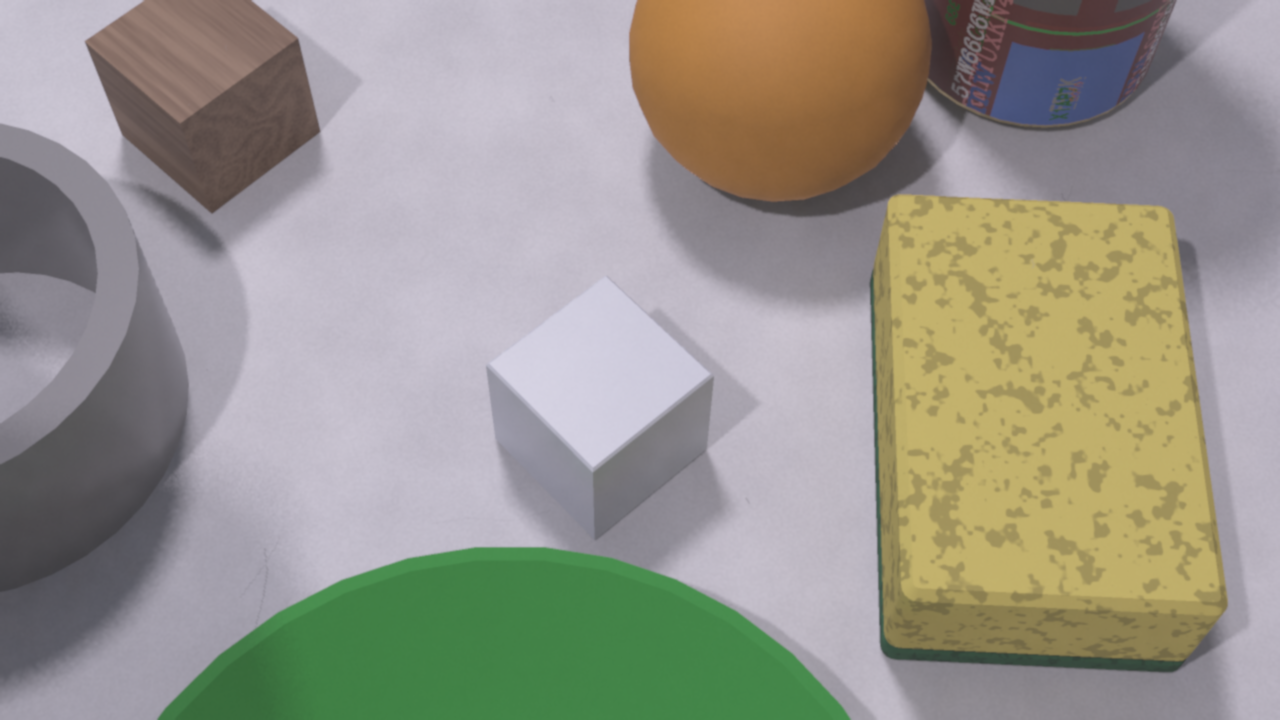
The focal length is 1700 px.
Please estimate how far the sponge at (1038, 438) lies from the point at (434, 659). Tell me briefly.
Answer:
13.2 cm
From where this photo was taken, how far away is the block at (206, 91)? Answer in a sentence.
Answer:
Its depth is about 39.2 cm.
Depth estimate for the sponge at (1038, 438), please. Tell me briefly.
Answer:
Close to 34.9 cm.
